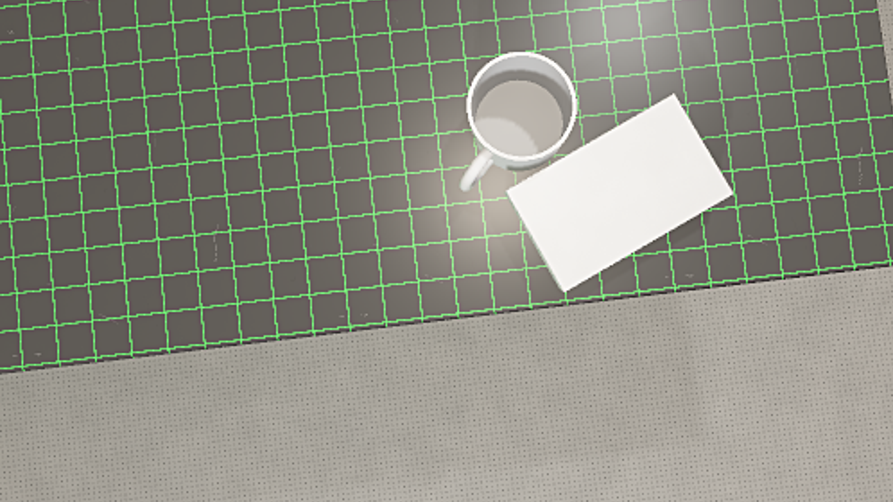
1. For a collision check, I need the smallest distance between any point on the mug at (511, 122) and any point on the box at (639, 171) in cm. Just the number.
0.6
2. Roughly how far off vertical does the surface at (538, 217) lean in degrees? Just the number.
90
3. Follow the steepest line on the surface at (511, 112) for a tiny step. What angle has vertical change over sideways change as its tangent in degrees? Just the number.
0
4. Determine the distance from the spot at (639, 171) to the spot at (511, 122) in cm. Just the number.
12.8
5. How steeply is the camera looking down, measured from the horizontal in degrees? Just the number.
86
